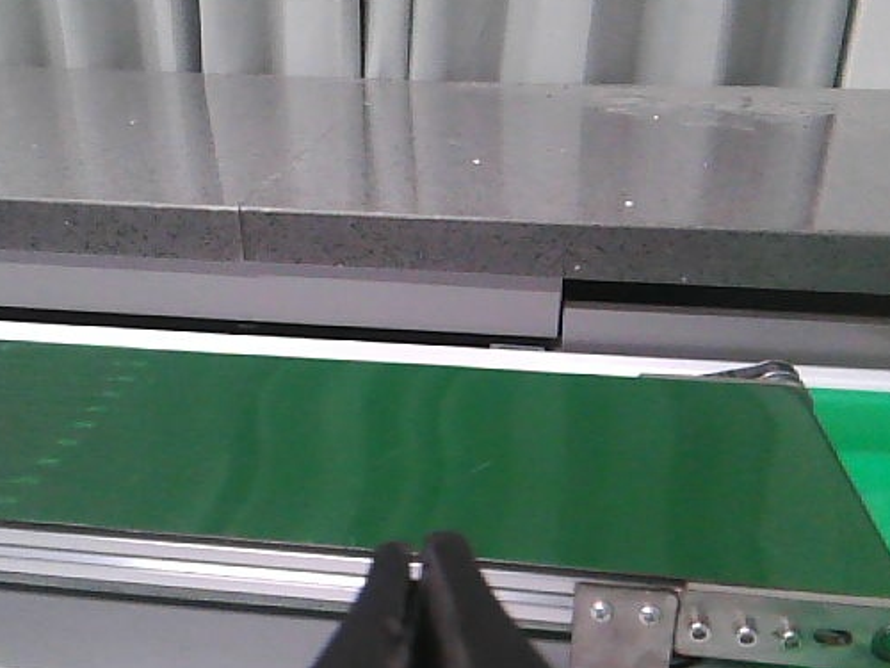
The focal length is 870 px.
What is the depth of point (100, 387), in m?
0.420
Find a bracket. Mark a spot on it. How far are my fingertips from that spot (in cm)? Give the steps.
Where the fingertips would meet: at (435, 606), depth ≈ 11.7 cm
Bracket: at (622, 622), depth ≈ 29.9 cm
Ahead = object depth - fingertip depth = 29.9 - 11.7 = 18.2 cm
Right of the fingertips ≈ 6.8 cm
Down from the fingertips ≈ 5.5 cm
Total distance = sqrt(ahead^2 + right^2 + down^2) = sqrt(18.2^2 + 6.8^2 + 5.5^2) = 20.2 cm
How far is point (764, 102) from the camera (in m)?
1.000
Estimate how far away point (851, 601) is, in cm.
28.5
